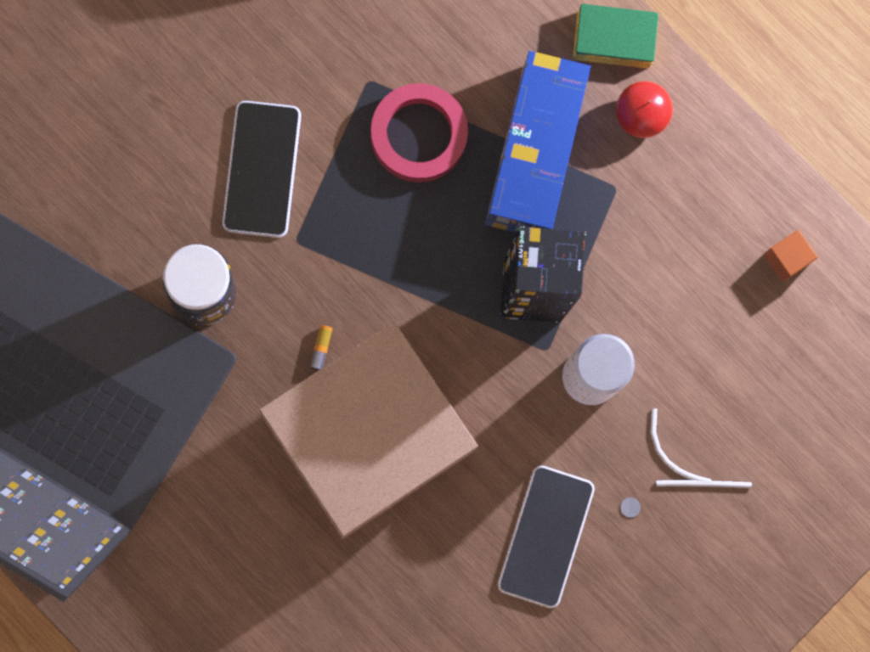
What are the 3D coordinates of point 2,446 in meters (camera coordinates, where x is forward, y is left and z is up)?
(2.270, 0.484, -0.135)

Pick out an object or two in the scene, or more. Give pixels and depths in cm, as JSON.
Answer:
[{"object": "box", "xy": [543, 274], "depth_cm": 213.8}, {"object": "sponge", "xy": [615, 36], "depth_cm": 235.3}]

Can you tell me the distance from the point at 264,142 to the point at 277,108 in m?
0.04

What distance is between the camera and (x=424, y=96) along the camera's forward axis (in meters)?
2.34

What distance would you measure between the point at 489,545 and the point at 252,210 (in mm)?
468

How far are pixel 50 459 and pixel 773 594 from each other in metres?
0.83

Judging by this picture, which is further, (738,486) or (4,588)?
(4,588)

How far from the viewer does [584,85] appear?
2.31m

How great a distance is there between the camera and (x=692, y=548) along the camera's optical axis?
7.564 ft

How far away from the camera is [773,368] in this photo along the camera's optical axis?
2340 mm

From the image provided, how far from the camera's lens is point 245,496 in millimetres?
2288

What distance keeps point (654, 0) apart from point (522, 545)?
129.8 cm

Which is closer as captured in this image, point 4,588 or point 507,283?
point 507,283

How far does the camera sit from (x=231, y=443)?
2.30 meters

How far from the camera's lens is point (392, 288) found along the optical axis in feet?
7.65

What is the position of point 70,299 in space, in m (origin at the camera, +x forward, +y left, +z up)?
(2.298, 0.413, 0.030)

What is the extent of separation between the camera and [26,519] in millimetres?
2159
